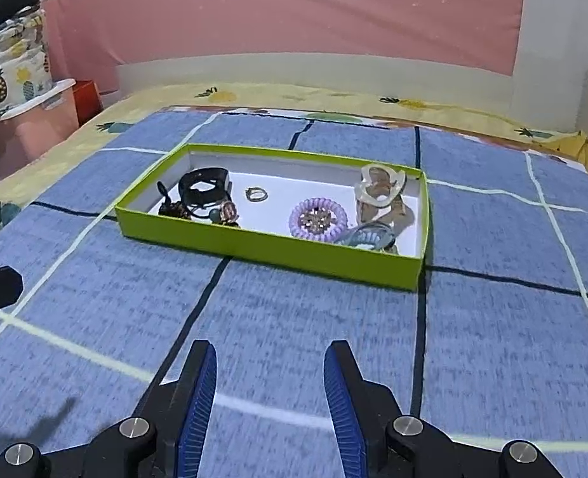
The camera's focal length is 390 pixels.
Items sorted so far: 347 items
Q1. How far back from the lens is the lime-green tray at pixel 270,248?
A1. about 31.0 cm

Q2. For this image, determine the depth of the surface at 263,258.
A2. about 31.8 cm

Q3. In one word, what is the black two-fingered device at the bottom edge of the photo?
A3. Gripper

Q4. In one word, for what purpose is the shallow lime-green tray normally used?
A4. Storage

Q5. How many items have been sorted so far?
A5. A total of 347 items have been sorted so far.

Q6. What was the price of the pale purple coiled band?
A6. Cannot tell from the photo.

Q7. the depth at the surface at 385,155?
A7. about 47.8 cm

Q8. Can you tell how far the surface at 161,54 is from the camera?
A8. about 155.7 cm

